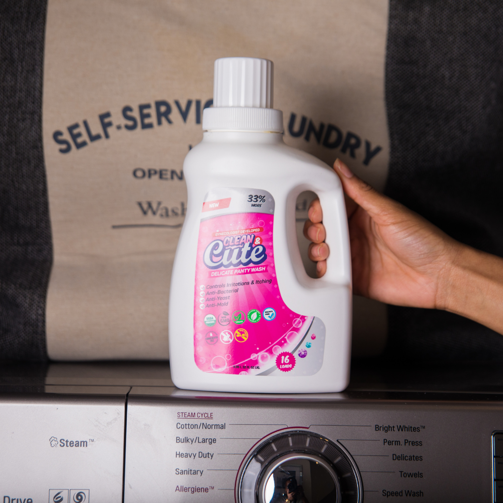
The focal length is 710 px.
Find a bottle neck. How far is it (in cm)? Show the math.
Location: (242, 137)
Edges: (202, 137), (282, 138)
Apparent size = sqrt((282 - 202)^2 + (138 - 137)^2) = 80 px
Physical size: about 6.0 cm
Distance from the camera = focal length * physical size / apparent size = 710 * 6.0 / 80 = 53.2 cm
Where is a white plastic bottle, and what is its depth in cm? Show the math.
Location: (255, 254)
Edges: (240, 57), (268, 392)
Apparent size = sqrt((268 - 240)^2 + (392 - 57)^2) = 336 px
Physical size: about 24.7 cm
Distance from the camera = focal length * physical size / apparent size = 710 * 24.7 / 336 = 52.2 cm
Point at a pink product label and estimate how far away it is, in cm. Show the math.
Location: (246, 295)
Edges: (219, 189), (268, 375)
Apparent size = sqrt((268 - 219)^2 + (375 - 189)^2) = 192 px
Physical size: about 14.0 cm
Distance from the camera = focal length * physical size / apparent size = 710 * 14.0 / 192 = 51.8 cm
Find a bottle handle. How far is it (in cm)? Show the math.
Location: (332, 231)
Edges: (327, 173), (337, 284)
Apparent size = sqrt((337 - 327)^2 + (284 - 173)^2) = 111 px
Physical size: about 8.7 cm
Distance from the camera = focal length * physical size / apparent size = 710 * 8.7 / 111 = 55.6 cm
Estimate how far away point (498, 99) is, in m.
0.689
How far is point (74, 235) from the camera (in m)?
0.668
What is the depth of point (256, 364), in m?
0.519
